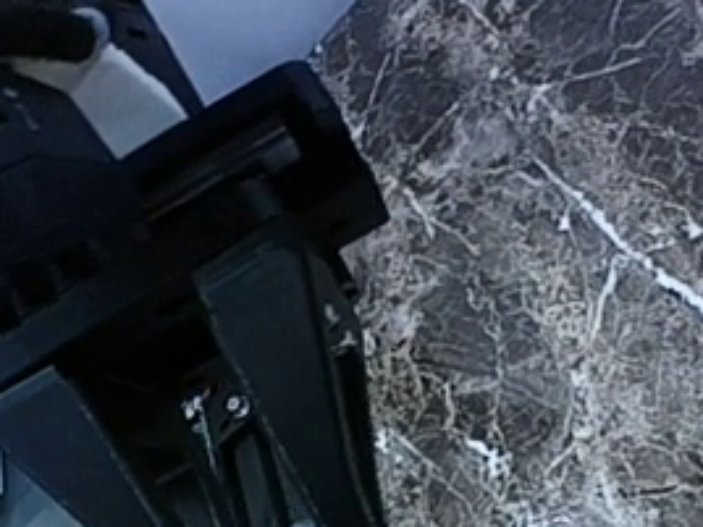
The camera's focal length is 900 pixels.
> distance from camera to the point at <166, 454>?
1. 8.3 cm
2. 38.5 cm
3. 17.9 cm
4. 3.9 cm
3
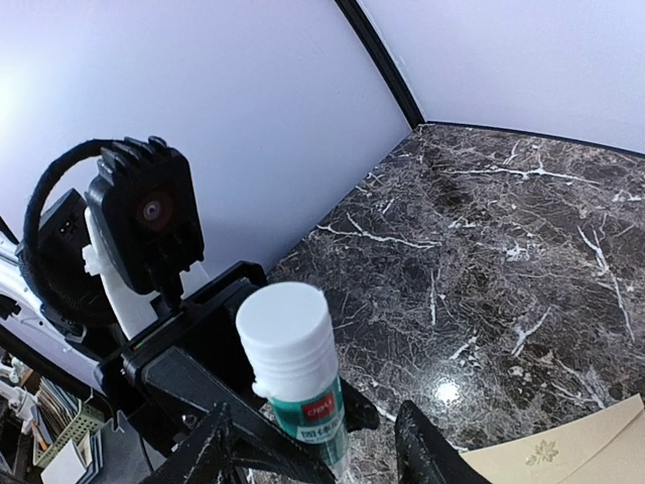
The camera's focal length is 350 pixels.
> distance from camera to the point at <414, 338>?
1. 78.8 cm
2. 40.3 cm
2
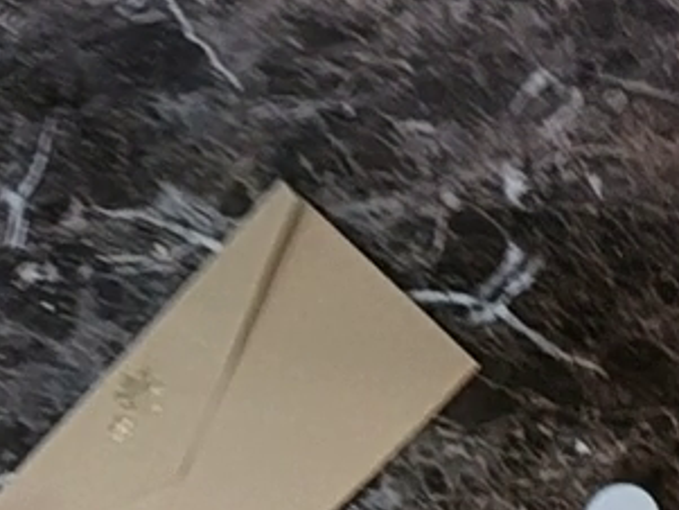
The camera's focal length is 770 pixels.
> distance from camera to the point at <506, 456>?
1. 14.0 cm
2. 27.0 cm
2
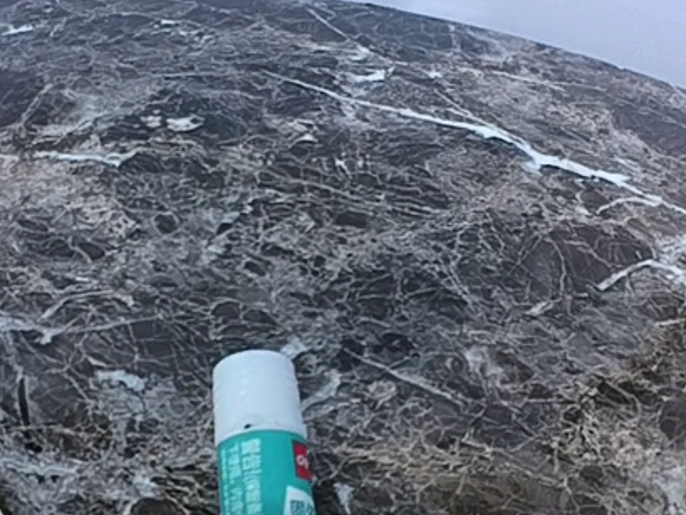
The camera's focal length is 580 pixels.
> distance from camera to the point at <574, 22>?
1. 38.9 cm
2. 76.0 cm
1
